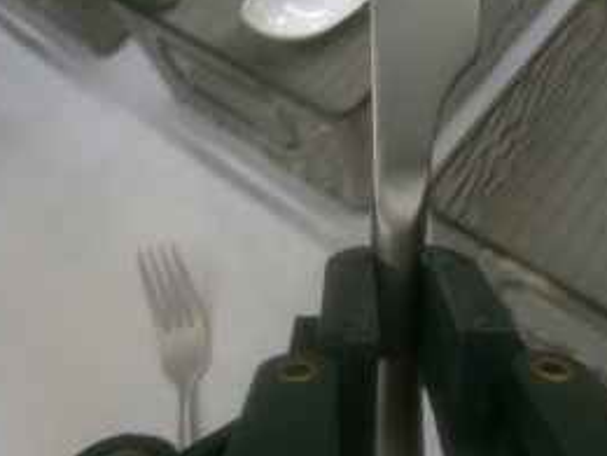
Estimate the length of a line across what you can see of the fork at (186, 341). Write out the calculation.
Physical span ≈ 2.3 cm
Edge pixels: (160, 348), (207, 337)
Apparent span = √((207 - 160)² + (348 - 337)²) = 48 px
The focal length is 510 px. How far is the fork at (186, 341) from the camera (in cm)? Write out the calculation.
Distance from the camera = focal length · physical span / apparent span = 510 · 2.3 / 48 = 24.4 cm
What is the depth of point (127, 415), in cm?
22.6
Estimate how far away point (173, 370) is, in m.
0.232
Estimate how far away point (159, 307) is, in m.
0.246
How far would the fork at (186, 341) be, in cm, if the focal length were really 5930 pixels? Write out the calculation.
Distance from the camera = focal length · physical span / apparent span = 5930 · 2.3 / 48 = 284.1 cm
